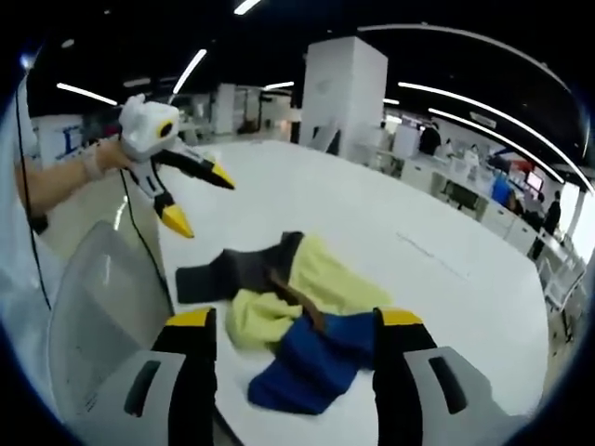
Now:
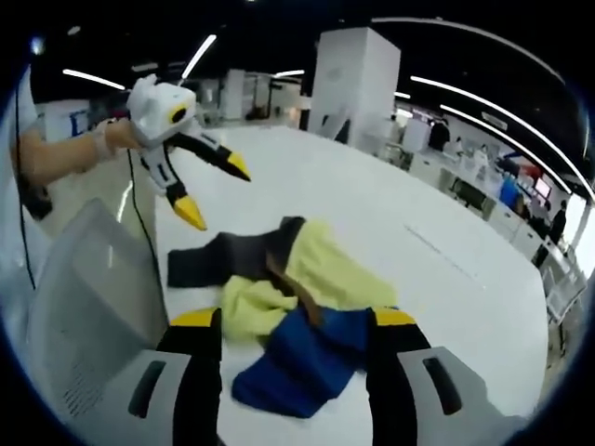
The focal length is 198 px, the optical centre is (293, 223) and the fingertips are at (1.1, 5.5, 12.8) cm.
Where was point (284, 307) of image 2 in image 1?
[290, 315]
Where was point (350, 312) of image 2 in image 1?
[351, 316]
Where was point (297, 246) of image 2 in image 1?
[297, 259]
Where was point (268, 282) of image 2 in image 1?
[273, 294]
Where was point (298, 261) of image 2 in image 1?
[299, 273]
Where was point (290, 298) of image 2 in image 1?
[295, 307]
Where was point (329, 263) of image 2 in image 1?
[327, 273]
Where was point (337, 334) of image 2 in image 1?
[343, 337]
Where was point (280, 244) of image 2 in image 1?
[281, 258]
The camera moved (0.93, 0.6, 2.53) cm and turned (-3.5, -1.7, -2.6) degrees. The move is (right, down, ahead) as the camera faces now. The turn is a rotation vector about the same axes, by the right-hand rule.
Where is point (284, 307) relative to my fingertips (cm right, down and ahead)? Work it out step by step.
Same point in image 1: (290, 315)
Lens distortion: small
Corrected for the turn = (290, 315) rotated by (3.5, 1.7, 2.6) degrees = (292, 301)
Parallax in x = 292 - 284 = 8 px, too small to triangulate
Estimated depth ~ 23.8 cm
Right of the camera ~ -1.3 cm
Down from the camera ~ 10.7 cm
Offset = (right, down, depth) - fingertips = (-1.3, 10.7, 23.8) - (1.1, 5.5, 12.8) = (-2.4, 5.2, 11.0) cm
Between the fingers? no
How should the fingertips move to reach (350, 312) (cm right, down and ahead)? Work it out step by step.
Same point in image 1: (351, 316)
Lens distortion: too large to triangulate
Estimated depth ~ 23.0 cm
Right of the camera ~ 7.3 cm
Down from the camera ~ 11.5 cm
Offset = (right, down, depth) - fingertips = (7.3, 11.5, 23.0) - (1.1, 5.5, 12.8) = (6.2, 6.0, 10.2) cm
Between the fingers? no
